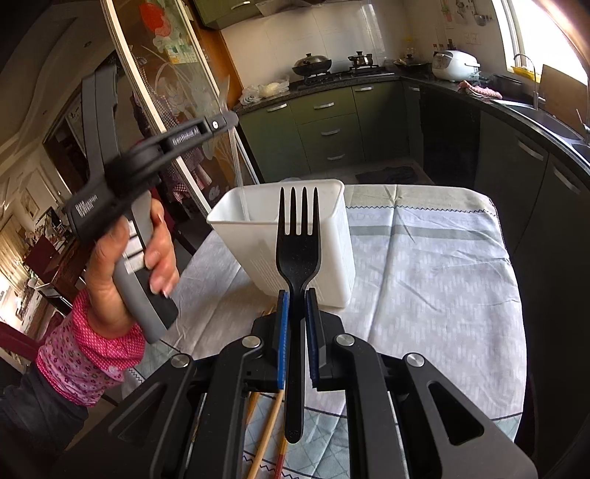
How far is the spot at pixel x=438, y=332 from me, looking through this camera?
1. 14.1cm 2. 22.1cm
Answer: 2.
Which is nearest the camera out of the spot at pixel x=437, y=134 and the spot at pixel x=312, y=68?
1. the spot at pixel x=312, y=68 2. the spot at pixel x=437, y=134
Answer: 2.
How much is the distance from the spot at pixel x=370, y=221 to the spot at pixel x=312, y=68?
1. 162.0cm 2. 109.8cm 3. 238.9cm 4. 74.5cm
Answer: 1.
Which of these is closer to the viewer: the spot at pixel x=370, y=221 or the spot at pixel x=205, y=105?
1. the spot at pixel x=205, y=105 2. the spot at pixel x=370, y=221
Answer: 2.
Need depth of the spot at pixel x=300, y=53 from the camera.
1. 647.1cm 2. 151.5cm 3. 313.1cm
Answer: 2.
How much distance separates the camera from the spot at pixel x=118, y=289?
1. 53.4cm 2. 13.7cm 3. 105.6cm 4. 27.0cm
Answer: 2.
